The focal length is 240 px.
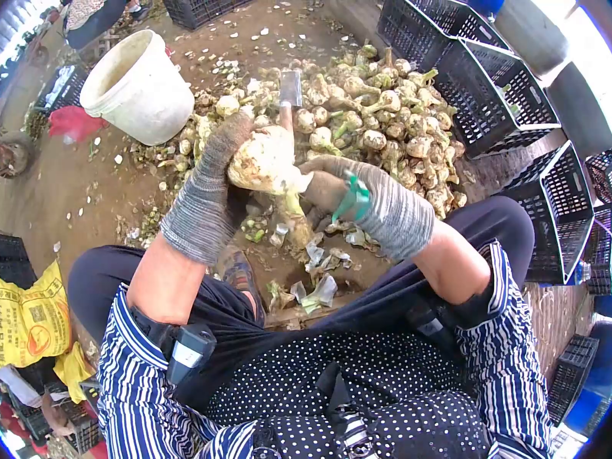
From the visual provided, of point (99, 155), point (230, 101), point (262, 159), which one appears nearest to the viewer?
point (262, 159)

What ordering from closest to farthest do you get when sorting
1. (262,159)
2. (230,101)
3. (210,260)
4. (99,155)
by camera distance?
(262,159) < (210,260) < (230,101) < (99,155)

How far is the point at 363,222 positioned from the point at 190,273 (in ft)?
0.533

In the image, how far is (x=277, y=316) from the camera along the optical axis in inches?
23.11

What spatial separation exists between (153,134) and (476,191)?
39.63 inches

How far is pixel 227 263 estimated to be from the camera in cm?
59.0

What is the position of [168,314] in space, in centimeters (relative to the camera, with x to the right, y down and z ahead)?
(-12.8, 8.0, 18.2)

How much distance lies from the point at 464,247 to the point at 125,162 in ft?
3.202

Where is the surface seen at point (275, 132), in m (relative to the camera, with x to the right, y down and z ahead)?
(-0.023, -0.075, 0.170)

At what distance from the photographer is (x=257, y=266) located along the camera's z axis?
626mm

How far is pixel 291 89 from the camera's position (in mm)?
501

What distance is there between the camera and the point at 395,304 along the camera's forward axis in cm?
28.0

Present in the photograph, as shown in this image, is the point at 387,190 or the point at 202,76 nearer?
the point at 387,190

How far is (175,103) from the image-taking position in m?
0.558

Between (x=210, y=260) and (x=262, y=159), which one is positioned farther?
(x=210, y=260)

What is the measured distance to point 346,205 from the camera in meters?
0.174

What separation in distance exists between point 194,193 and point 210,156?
1.32 inches

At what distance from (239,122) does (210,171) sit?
4.2cm

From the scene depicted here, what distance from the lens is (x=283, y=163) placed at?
7.17 inches

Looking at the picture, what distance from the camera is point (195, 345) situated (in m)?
0.172

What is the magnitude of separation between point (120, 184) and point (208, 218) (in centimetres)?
74.7

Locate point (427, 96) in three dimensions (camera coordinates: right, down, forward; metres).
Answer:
(0.334, -0.358, 0.503)
